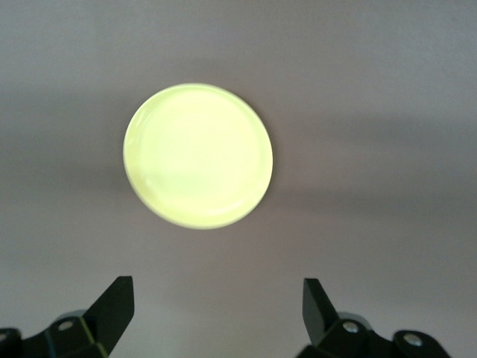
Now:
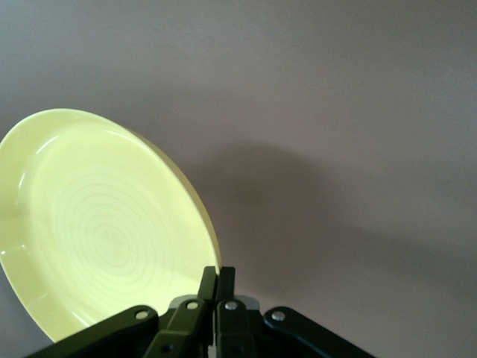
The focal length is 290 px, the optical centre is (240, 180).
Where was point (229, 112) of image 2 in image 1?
[185, 65]
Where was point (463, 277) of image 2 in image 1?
[409, 170]
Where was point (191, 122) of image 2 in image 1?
[149, 83]
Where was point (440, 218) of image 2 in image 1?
[385, 124]
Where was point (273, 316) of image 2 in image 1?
on the gripper
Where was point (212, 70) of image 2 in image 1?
[161, 25]
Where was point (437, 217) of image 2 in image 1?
[383, 124]
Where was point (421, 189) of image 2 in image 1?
[367, 102]
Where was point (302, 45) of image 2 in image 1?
out of view
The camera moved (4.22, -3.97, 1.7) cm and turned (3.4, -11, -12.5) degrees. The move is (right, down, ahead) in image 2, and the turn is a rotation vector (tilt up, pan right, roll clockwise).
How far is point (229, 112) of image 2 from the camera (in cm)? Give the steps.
In image 1: (185, 65)
Lens distortion: small
Corrected for the turn = (185, 65) rotated by (-3.4, 11, 12.5) degrees = (265, 83)
Parallax in x = 265 - 229 = 36 px
Pixels from centre = 265 - 240 = 25 px
Depth = (focal length · move right - pixels from centre · move ahead) / parallax = (290 · 4.22 - 25 · 1.7) / 36 = (1223.8 - 42.5) / 36 = 1181.3 / 36 = 32.8 cm
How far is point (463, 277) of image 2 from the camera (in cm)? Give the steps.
In image 1: (409, 170)
Lens distortion: small
Corrected for the turn = (409, 170) rotated by (-3.4, 11, 12.5) degrees = (490, 236)
Parallax in y = 236 - 277 = -41 px
Pixels from centre = 236 - 180 = 56 px
Depth = (focal length · move down - pixels from centre · move ahead) / parallax = (290 · (-3.97) - 56 · 1.7) / (-41) = (-1151.3 - 95.2) / (-41) = -1246.5 / (-41) = 30.4 cm
